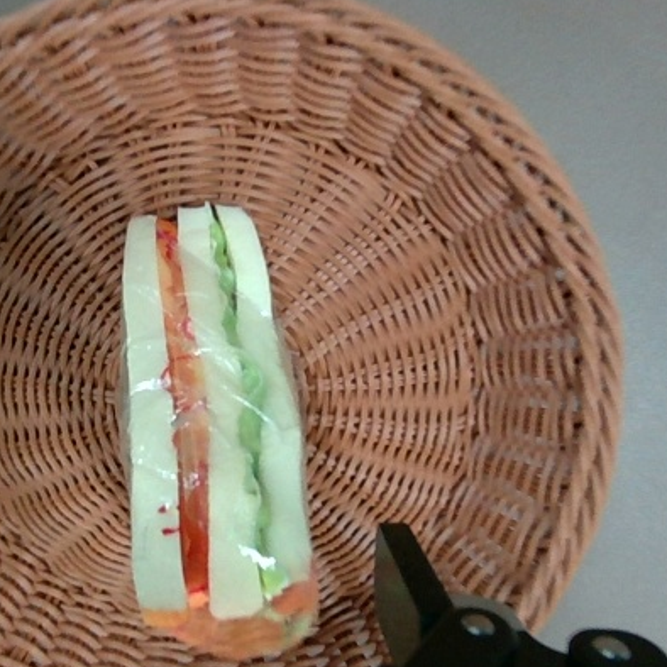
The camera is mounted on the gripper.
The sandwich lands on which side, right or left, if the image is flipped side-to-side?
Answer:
Right.
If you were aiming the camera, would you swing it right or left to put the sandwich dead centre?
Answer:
Left.
